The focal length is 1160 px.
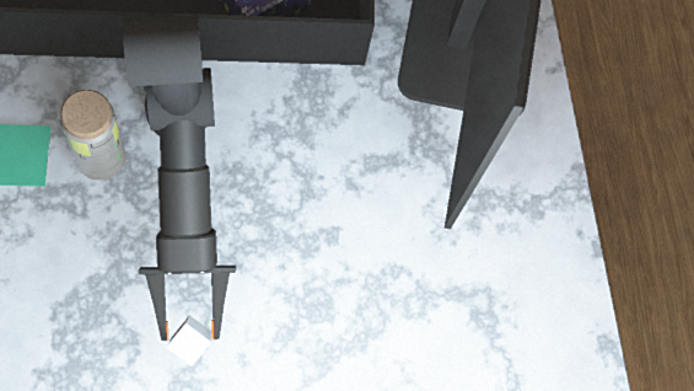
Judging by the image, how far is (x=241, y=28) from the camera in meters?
1.394

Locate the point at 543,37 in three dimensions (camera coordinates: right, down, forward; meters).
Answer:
(0.262, -0.211, 1.533)

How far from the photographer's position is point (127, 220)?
4.613ft

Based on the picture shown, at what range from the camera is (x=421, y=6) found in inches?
59.85

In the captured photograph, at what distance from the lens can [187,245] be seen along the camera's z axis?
1212mm

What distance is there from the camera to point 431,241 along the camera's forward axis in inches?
56.34

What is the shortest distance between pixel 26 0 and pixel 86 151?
11.16 inches

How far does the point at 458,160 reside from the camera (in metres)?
1.333

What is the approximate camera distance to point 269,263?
1.405 m

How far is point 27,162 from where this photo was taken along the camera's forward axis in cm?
141.3

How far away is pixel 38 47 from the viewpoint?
143.9cm

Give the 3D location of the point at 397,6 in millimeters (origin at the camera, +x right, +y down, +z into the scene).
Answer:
(67, -251, 1528)

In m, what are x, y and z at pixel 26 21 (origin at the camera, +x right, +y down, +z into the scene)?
(-0.381, -0.206, 1.372)
